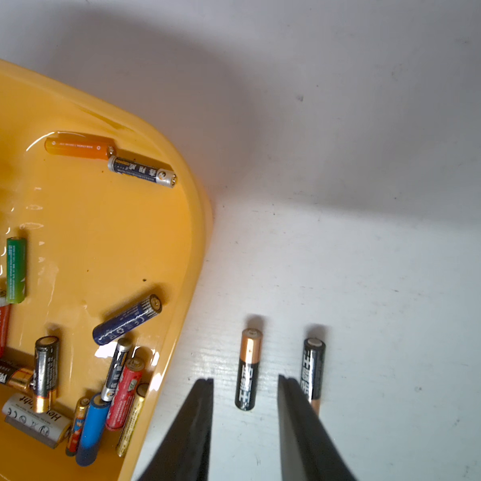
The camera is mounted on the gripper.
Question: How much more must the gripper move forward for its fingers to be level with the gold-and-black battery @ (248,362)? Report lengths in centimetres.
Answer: about 5.8 cm

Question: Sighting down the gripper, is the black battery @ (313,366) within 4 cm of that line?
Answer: no

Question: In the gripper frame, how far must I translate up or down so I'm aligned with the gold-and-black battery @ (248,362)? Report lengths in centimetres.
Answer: down by 5.4 cm

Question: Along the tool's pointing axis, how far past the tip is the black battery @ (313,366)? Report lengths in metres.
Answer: about 0.054 m

